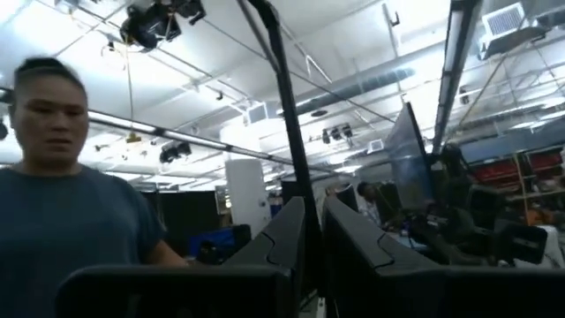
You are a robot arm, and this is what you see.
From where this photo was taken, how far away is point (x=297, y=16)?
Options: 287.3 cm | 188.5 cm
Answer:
287.3 cm
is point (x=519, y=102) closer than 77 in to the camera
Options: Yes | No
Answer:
No
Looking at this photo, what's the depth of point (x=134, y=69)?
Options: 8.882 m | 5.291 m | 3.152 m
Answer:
3.152 m
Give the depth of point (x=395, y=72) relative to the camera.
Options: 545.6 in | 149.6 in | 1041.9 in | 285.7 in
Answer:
149.6 in
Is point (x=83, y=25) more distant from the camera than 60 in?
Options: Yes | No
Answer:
Yes
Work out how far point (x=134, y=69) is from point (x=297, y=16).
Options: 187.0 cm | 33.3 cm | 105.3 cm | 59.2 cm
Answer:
187.0 cm
